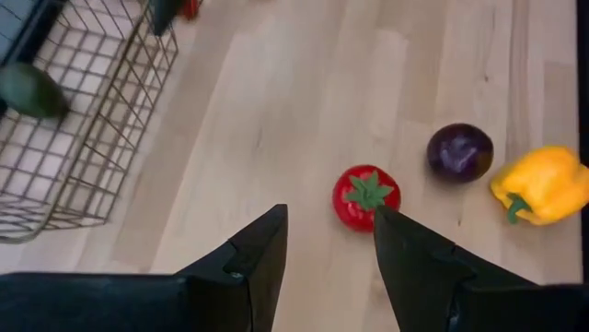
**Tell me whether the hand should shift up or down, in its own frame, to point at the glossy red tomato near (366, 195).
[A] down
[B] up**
[A] down

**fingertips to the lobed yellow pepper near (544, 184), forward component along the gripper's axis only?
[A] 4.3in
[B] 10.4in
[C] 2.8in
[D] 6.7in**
[D] 6.7in

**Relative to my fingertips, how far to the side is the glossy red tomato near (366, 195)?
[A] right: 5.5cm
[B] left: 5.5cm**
[A] right: 5.5cm

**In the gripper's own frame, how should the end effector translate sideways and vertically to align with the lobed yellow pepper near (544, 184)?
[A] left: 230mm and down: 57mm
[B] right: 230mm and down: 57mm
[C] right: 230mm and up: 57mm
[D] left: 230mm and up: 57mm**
[B] right: 230mm and down: 57mm

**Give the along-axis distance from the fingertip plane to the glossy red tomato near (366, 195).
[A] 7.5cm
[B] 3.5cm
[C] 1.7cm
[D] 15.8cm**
[D] 15.8cm

